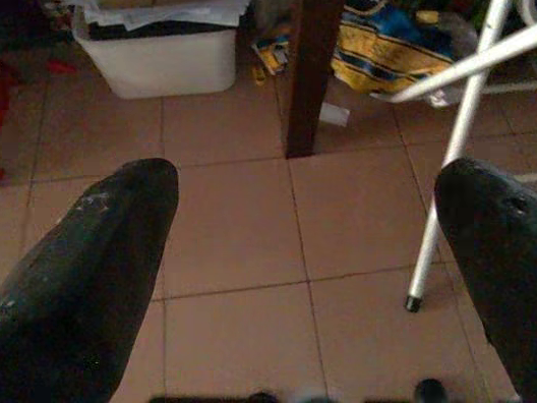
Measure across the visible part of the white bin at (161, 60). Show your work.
Physical span ≈ 31.7 cm
Edge pixels: (86, 51), (234, 70)
Apparent span = √((234 − 86)² + (70 − 51)²) = 149 px
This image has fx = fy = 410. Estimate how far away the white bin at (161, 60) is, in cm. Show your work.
Depth = focal length × physical span / apparent span = 410 × 31.7 / 149 = 87.2 cm
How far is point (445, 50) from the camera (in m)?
0.791
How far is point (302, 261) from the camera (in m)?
0.817
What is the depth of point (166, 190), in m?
0.091
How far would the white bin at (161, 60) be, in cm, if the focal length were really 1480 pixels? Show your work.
Depth = focal length × physical span / apparent span = 1480 × 31.7 / 149 = 314.9 cm
